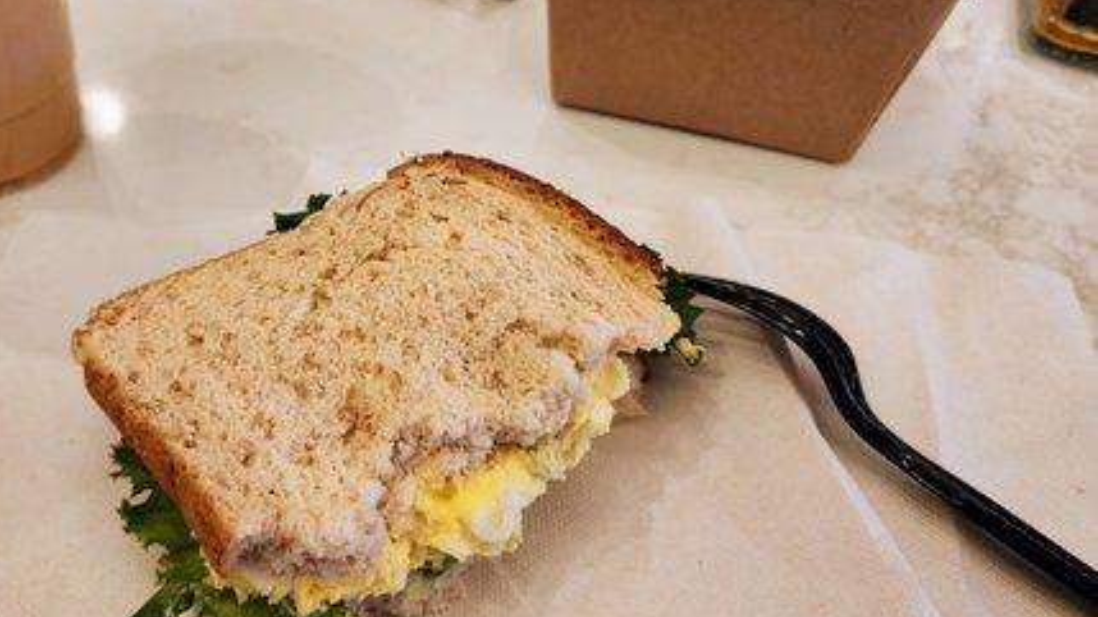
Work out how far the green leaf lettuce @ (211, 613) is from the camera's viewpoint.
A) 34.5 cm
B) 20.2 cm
B
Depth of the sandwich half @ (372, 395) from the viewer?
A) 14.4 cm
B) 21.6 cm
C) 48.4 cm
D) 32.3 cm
B
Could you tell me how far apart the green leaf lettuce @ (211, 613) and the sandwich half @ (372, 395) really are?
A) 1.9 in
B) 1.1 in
A
